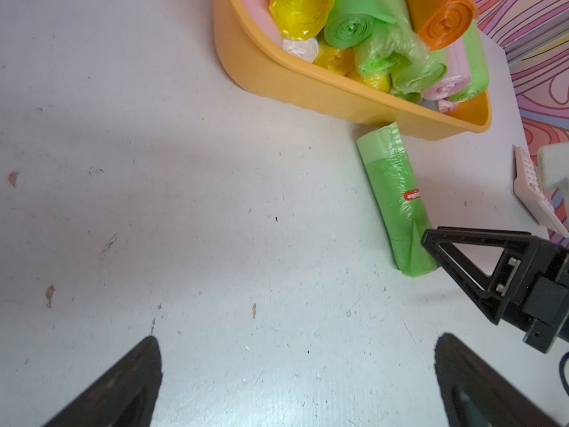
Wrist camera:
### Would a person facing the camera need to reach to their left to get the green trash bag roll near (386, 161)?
yes

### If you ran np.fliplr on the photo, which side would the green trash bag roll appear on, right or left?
left

